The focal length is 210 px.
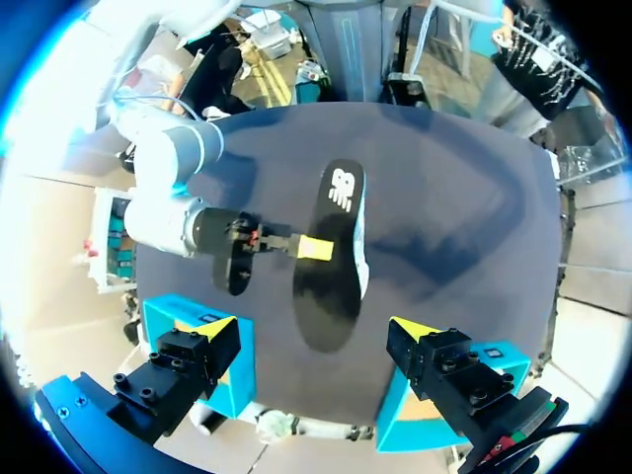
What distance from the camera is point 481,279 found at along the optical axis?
409mm

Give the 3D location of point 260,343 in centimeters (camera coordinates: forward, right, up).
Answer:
(54.1, -15.7, -29.4)

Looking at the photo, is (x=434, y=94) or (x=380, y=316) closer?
(x=380, y=316)

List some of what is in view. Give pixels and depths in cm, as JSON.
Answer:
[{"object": "insole", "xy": [337, 257], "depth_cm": 25.5}]

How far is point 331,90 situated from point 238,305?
40.37 inches

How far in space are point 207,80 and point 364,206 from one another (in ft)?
3.149

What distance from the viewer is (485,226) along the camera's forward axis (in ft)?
1.342

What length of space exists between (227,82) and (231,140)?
653 millimetres

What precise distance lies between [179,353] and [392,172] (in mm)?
523

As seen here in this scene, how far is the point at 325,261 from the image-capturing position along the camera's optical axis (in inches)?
10.13

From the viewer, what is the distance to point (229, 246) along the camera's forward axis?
241 millimetres

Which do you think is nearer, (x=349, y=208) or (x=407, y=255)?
(x=349, y=208)

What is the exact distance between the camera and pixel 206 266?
586 millimetres

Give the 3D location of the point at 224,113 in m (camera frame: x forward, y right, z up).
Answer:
(0.858, -0.464, 0.665)

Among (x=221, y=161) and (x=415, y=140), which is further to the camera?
(x=221, y=161)

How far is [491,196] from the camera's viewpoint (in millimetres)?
403

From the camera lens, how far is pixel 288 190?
1.733 ft

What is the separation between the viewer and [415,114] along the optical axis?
0.453 metres
